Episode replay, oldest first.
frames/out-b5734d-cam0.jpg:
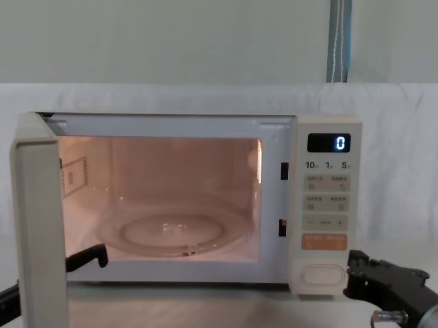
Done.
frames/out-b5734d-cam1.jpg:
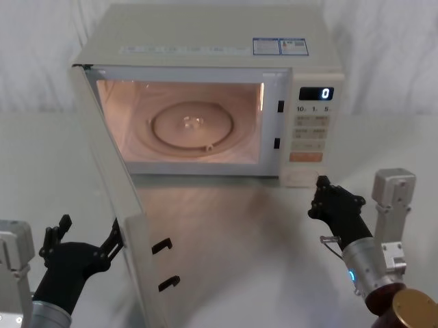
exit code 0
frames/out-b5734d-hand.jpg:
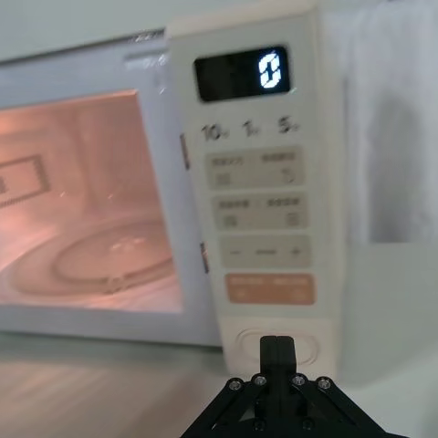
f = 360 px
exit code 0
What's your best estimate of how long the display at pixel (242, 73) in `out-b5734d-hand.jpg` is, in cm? 5 cm.
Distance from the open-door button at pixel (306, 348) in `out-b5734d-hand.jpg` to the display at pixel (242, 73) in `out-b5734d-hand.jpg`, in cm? 18 cm.
